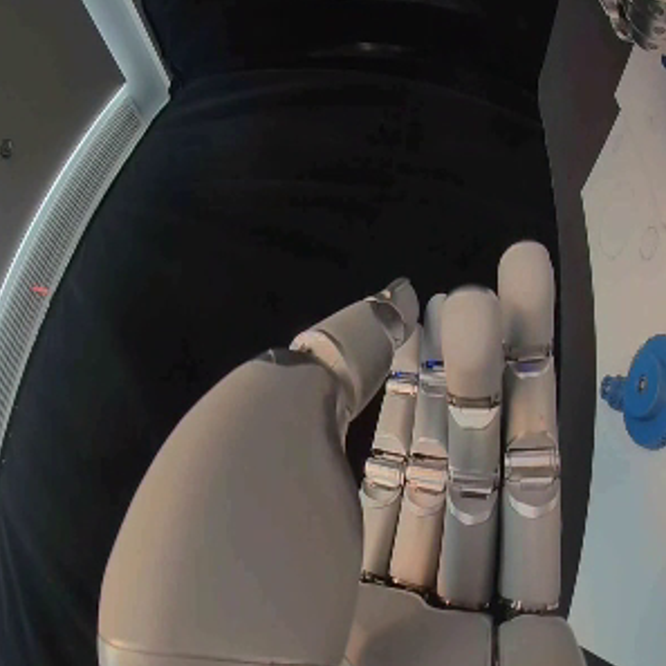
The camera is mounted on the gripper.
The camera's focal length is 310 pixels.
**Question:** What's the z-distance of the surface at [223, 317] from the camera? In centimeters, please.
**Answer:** Around 75.7 cm.

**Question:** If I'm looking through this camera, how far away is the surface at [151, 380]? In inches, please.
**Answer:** Maybe 29.4 in.

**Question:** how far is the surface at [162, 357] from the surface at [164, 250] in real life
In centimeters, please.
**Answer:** 32.7 cm or so.

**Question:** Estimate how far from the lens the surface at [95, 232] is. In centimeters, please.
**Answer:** About 111.1 cm.

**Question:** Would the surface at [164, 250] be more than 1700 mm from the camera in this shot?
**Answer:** no

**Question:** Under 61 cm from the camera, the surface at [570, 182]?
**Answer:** yes

